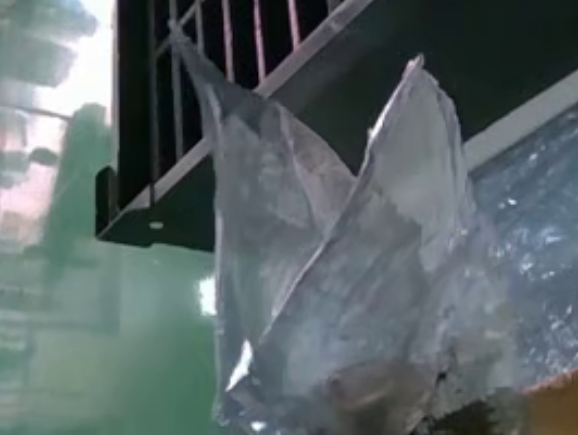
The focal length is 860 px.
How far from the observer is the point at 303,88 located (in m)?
0.495

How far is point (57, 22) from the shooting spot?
438.9 cm

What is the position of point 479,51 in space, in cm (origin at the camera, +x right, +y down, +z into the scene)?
(10.2, -8.9, 47.2)

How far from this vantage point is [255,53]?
607 millimetres

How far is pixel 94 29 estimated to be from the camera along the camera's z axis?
3889 mm

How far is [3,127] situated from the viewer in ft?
16.147

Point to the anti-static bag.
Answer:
(357, 325)

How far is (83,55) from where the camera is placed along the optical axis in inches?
155.50

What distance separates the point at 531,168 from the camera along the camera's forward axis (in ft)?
1.690

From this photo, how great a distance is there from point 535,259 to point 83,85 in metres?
3.605

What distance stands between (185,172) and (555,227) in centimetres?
23.9

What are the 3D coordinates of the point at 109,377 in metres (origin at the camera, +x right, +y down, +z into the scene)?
(-0.673, 0.599, 3.143)

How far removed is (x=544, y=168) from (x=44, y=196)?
386.0cm

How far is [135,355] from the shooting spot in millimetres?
2988
